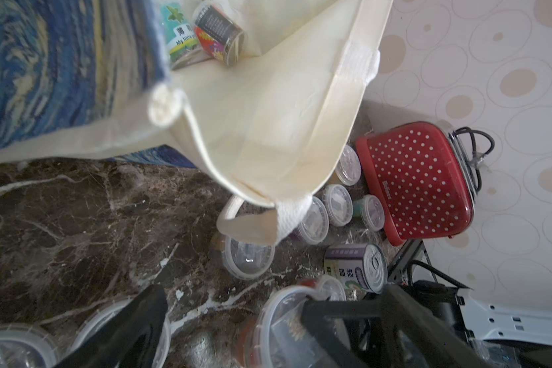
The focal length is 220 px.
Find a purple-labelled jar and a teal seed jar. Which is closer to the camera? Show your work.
Purple-labelled jar: pixel (356, 267), depth ≈ 36.6 cm
Teal seed jar: pixel (177, 29), depth ≈ 28.0 cm
Depths: 28.0 < 36.6
Closer to the camera: teal seed jar
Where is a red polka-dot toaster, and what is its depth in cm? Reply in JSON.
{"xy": [418, 181], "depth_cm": 49.4}
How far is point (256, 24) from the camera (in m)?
0.366
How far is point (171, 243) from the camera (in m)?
0.267
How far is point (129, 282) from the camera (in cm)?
23.3
